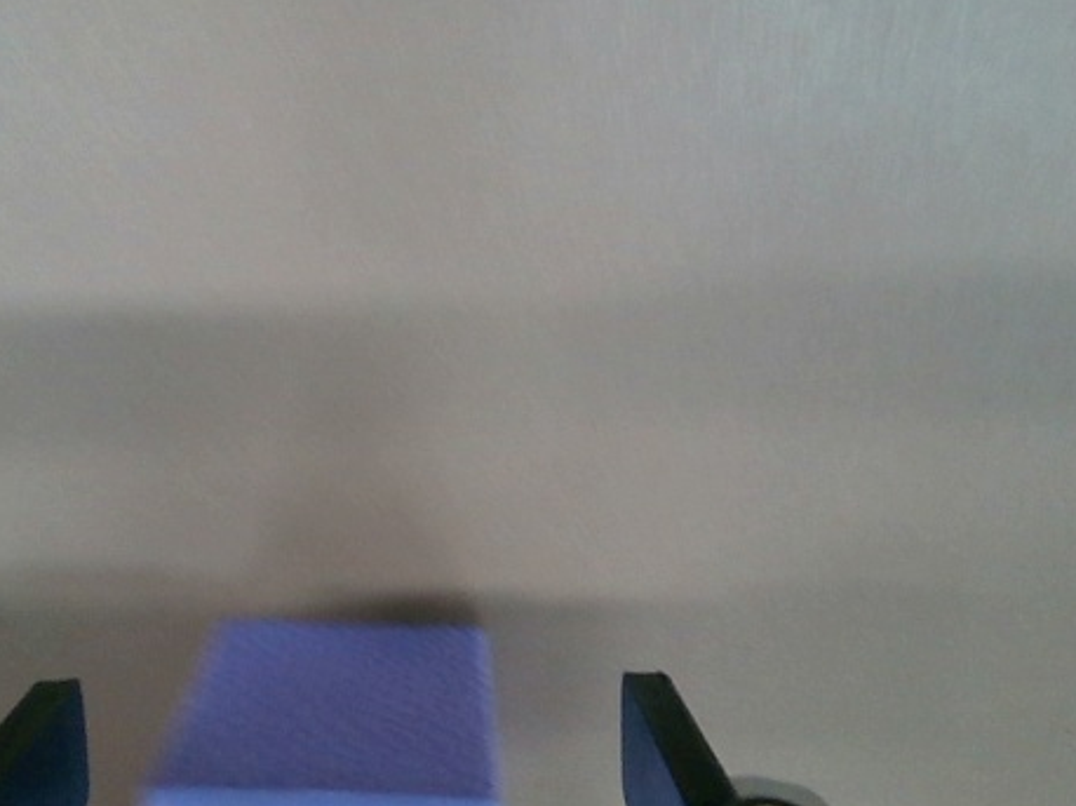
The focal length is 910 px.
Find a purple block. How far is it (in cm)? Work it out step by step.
Pixel: (337, 755)
Endpoints: (153, 769), (496, 769)
Size in pixels = 496 - 153 = 343 px
Real size ≈ 5.6 cm
Depth = focal length * real size / size in pixels = 910 * 5.6 / 343 = 14.9 cm
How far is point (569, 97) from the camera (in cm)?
18.5
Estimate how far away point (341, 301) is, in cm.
19.4
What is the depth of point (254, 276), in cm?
19.4
